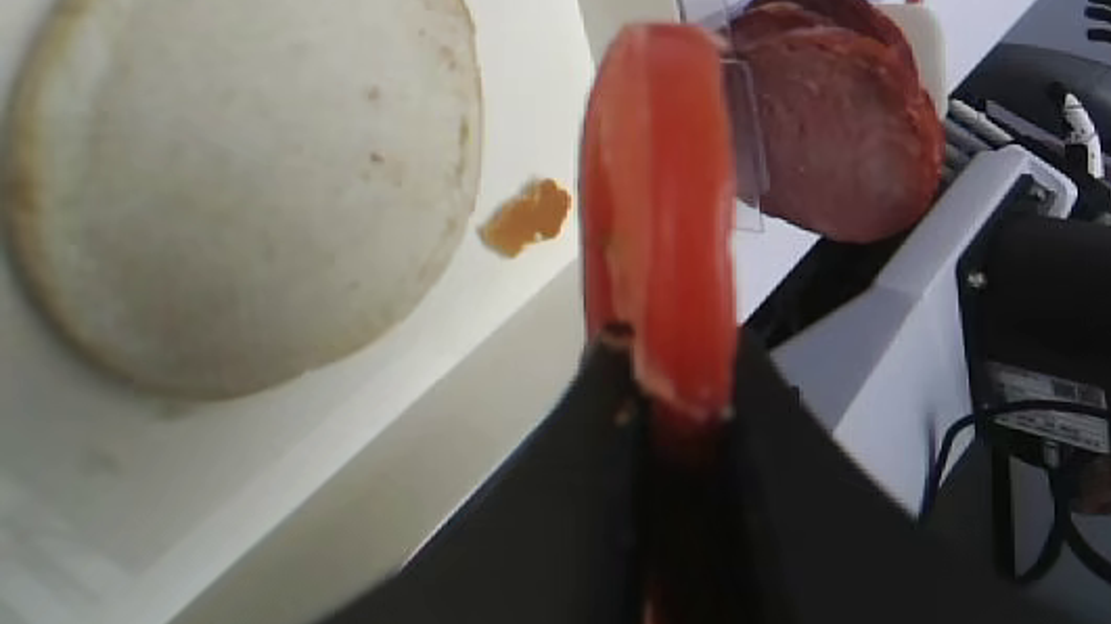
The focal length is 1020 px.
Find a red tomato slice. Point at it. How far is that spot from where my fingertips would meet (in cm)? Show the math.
Where the fingertips would meet: pixel (680, 399), depth ≈ 12.1 cm
Red tomato slice: pixel (658, 160), depth ≈ 9.4 cm
Ahead = object depth − fingertip depth = 9.4 − 12.1 = -2.7 cm
Right of the fingertips ≈ -0.2 cm
Down from the fingertips ≈ -2.8 cm
Distance = √(ahead² + right² + down²) = √((-2.7)² + (-0.2)² + (-2.8)²) = 3.9 cm
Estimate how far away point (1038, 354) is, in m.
0.424
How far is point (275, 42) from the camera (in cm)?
17.1
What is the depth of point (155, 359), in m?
0.162
